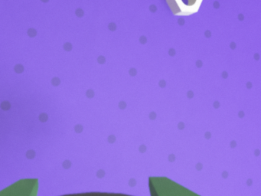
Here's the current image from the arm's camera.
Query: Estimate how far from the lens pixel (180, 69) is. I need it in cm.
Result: 20.6
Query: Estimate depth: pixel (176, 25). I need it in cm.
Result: 20.4
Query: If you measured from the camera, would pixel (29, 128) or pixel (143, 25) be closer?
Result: pixel (29, 128)
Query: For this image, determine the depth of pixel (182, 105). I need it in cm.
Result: 20.7
